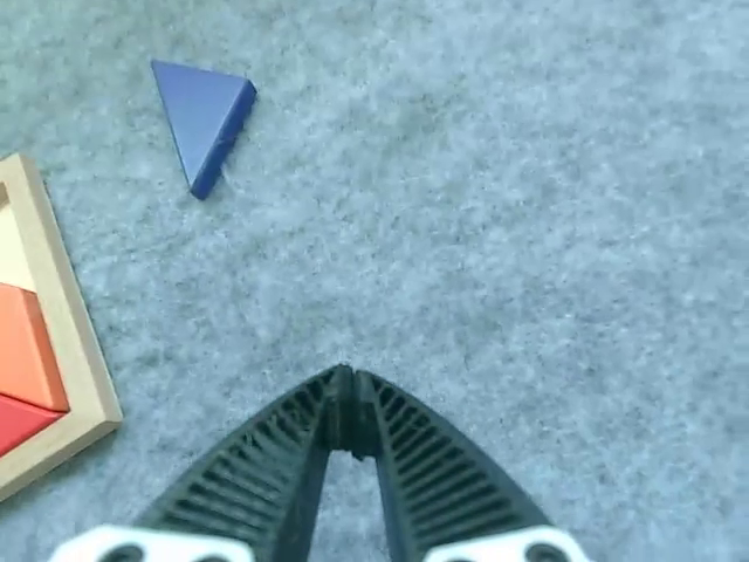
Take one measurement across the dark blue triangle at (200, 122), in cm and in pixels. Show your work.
Real size: about 3.1 cm
Endpoints: (171, 132), (252, 106)
Size in the image = sqrt((252 - 171)^2 + (132 - 106)^2) = 85 px
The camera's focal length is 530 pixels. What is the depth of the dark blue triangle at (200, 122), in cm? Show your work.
Depth = focal length * real size / size in the image = 530 * 3.1 / 85 = 19.3 cm
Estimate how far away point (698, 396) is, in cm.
13.5
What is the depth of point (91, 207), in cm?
20.2
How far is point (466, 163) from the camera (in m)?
0.17
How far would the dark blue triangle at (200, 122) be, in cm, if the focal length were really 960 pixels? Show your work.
Depth = focal length * real size / size in the image = 960 * 3.1 / 85 = 35.0 cm
